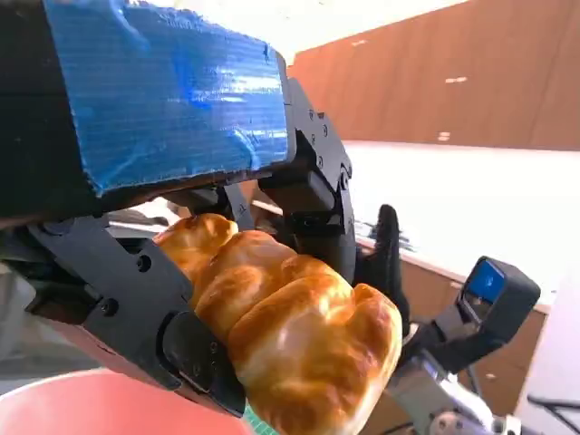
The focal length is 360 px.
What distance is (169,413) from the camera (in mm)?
318

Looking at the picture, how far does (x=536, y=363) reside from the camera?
1378mm

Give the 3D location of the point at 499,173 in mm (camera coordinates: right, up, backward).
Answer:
(1063, 232, -1777)

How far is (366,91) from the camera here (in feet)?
8.345

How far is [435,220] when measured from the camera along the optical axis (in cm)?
202.2

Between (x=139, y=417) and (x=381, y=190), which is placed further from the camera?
(x=381, y=190)

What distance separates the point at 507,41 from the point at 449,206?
89.5 cm

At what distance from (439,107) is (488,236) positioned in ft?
2.662

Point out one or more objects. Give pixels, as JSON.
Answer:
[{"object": "bread", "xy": [290, 330]}]

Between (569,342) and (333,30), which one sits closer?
(569,342)

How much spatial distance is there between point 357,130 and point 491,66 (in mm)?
916

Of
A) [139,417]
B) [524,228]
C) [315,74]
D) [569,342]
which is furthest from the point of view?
[315,74]

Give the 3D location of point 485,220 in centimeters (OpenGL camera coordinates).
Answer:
(100.1, -0.5, -179.9)

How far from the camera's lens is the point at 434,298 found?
1822 mm

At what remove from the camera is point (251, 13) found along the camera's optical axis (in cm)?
354.7

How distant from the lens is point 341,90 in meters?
2.754

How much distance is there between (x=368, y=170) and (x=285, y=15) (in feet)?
6.982

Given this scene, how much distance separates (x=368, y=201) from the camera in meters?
2.480
